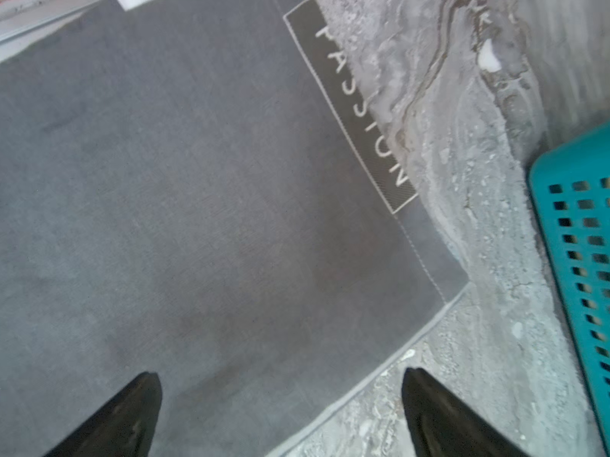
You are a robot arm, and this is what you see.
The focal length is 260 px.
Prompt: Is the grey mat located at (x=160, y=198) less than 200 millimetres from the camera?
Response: Yes.

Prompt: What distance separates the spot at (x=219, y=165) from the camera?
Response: Around 134 millimetres.

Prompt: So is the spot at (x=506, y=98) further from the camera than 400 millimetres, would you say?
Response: No.

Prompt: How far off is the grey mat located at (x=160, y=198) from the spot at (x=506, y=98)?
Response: Roughly 238 millimetres.

